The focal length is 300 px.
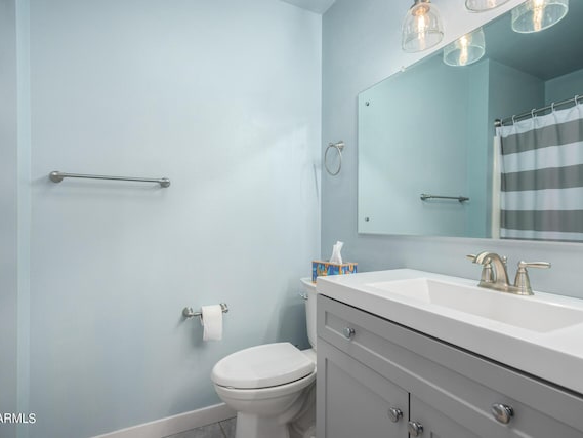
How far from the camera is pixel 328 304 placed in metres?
1.09

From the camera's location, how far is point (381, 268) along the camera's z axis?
5.11 feet

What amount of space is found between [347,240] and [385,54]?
1.00m

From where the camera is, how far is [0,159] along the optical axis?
1.23m

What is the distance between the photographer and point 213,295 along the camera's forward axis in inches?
66.3

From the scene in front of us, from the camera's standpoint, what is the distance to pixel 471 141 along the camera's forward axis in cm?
116

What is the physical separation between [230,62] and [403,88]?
965mm

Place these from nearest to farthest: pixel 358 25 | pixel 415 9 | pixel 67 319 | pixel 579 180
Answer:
pixel 579 180, pixel 415 9, pixel 67 319, pixel 358 25

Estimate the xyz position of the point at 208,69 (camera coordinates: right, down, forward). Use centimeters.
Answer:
(-46, -83, 167)

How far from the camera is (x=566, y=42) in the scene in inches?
36.2

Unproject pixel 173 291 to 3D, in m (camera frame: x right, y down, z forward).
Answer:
(-0.62, 0.38, 1.59)

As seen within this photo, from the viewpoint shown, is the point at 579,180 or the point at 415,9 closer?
the point at 579,180

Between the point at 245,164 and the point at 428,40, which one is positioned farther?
the point at 245,164

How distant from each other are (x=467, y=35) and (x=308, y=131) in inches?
39.6

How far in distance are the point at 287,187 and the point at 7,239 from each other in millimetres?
1342

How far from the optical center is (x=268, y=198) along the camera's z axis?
6.03 ft

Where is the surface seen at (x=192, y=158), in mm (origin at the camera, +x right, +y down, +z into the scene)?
(-536, -326, 1631)

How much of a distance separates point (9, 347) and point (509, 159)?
2037 millimetres

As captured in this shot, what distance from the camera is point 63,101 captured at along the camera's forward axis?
1.37m

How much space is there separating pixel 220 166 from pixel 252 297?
0.79 metres

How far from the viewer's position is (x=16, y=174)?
127cm

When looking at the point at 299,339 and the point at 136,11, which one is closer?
the point at 136,11

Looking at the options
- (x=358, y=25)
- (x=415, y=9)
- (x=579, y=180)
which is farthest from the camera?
(x=358, y=25)
